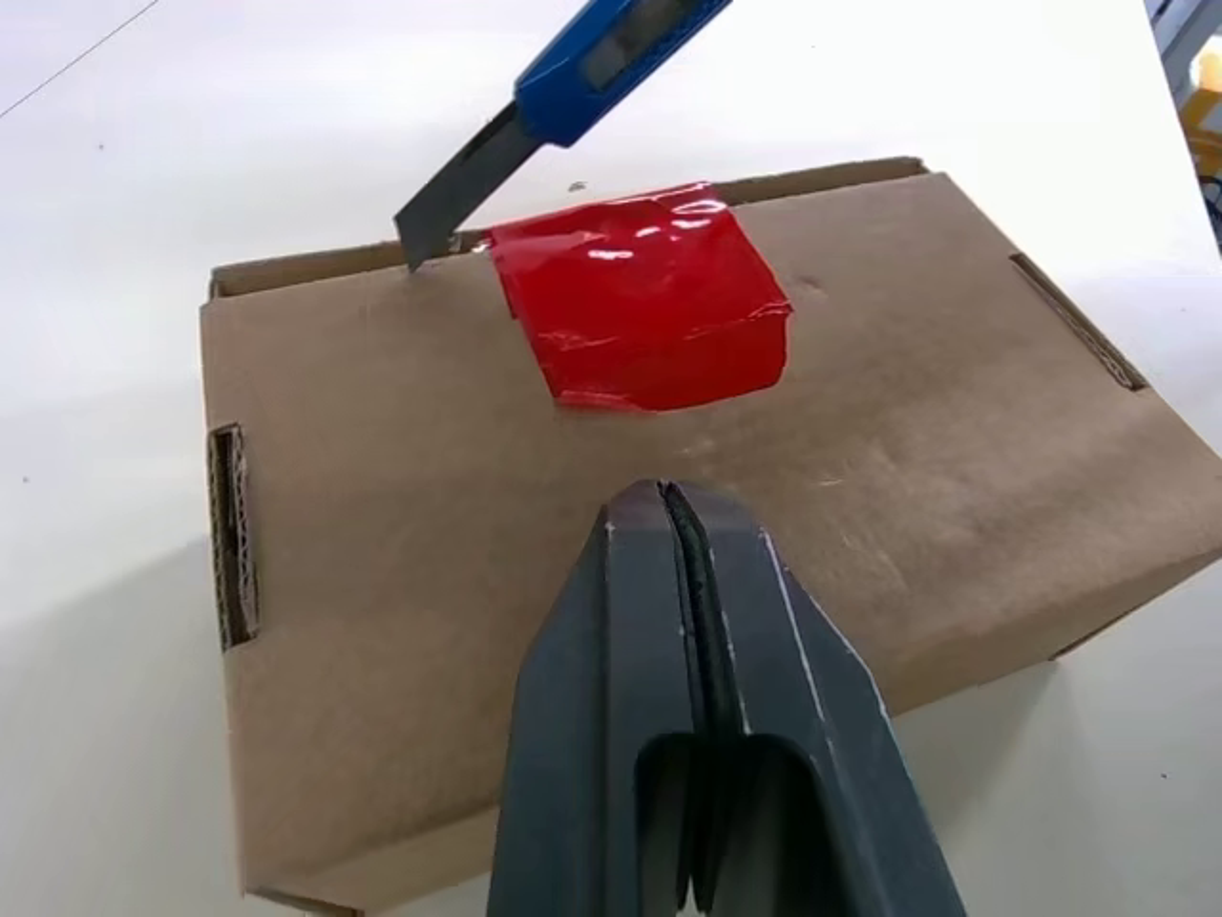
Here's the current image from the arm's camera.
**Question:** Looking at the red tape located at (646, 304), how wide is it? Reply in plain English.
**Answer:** The real width of the red tape located at (646, 304) is roughly 4.5 cm.

